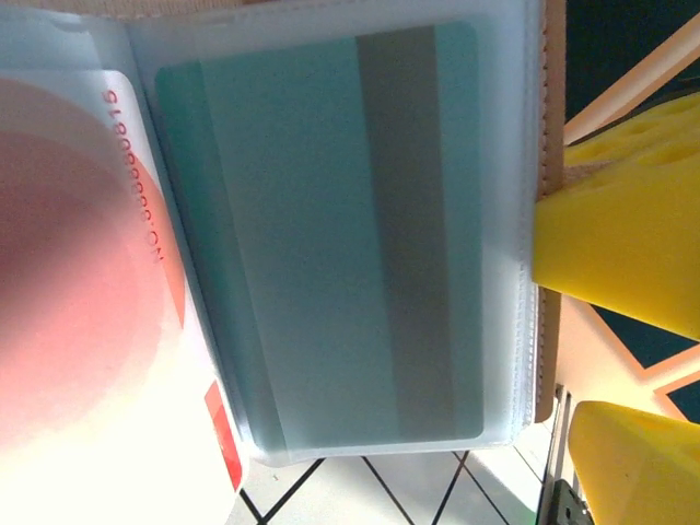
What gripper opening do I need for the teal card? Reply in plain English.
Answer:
The teal card is roughly 57 mm across.
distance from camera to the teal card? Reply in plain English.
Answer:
The depth of the teal card is 81 mm.
